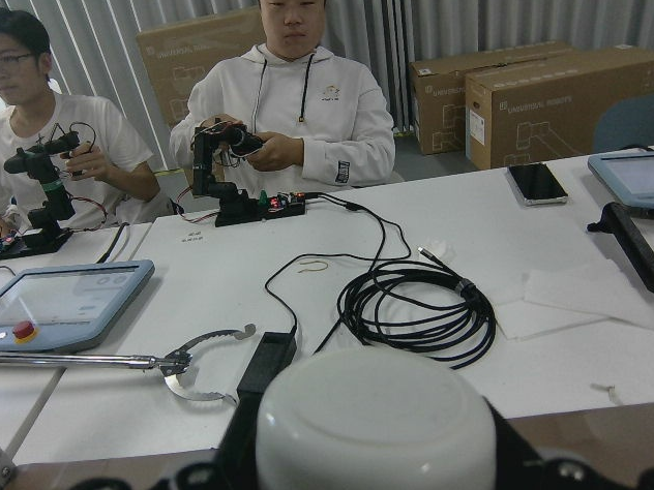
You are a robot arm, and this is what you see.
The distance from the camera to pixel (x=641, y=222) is 0.800 m.
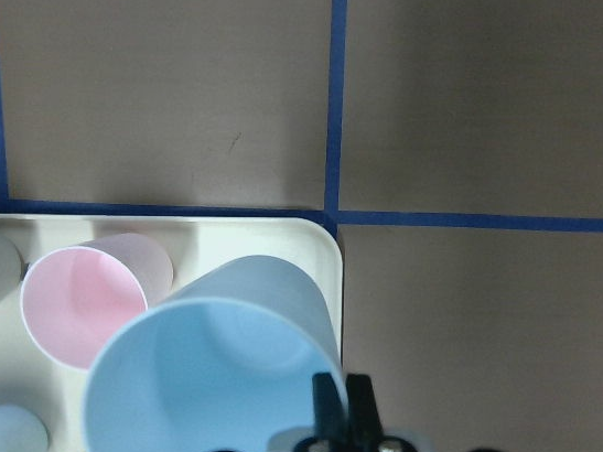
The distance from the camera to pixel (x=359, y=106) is 0.348 m.
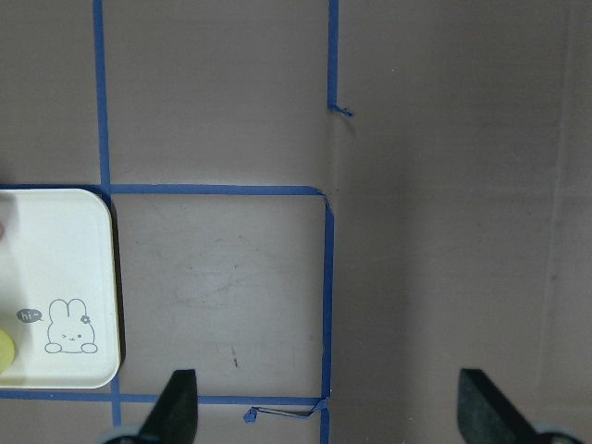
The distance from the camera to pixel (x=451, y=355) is 0.478 m.
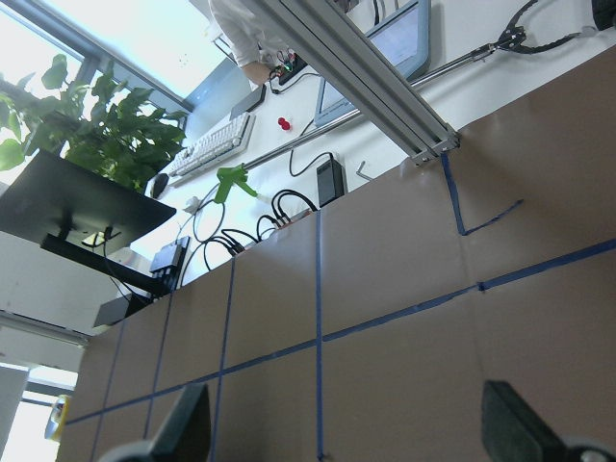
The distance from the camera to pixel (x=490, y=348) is 0.472 m.
